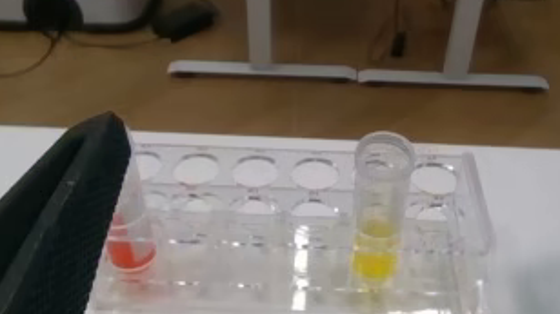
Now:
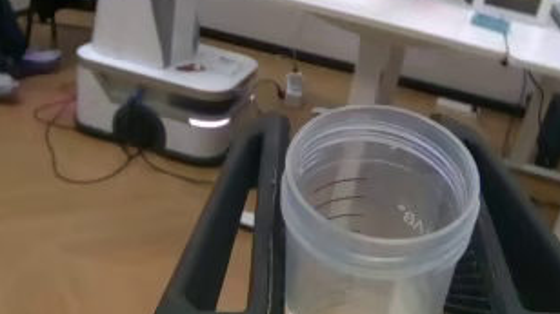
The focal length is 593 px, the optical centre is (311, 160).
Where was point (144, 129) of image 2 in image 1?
[57, 10]
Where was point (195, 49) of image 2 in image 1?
out of view
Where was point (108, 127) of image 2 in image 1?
[21, 17]
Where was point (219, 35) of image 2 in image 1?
out of view
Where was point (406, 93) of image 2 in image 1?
out of view
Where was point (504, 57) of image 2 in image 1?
out of view
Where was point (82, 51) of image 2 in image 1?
out of view
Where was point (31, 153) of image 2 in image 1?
out of view
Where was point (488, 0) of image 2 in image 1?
out of view
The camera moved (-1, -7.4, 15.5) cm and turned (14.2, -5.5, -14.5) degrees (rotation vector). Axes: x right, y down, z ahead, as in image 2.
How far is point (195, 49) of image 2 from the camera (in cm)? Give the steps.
In image 1: out of view, so can't triangulate
Depth ≈ 216.3 cm
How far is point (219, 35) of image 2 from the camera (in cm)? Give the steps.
In image 1: out of view, so can't triangulate
Depth ≈ 339.6 cm
